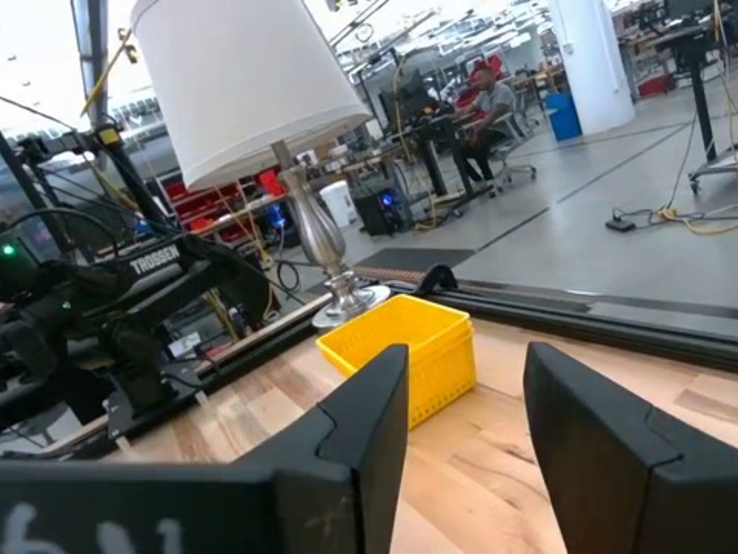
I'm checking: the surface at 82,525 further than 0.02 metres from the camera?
yes

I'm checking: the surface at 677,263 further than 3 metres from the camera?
no

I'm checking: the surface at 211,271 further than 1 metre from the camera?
no

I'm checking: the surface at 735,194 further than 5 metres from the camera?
no

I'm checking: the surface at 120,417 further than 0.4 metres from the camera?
yes

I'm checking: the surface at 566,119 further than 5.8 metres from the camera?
no

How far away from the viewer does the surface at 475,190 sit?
4.36 metres

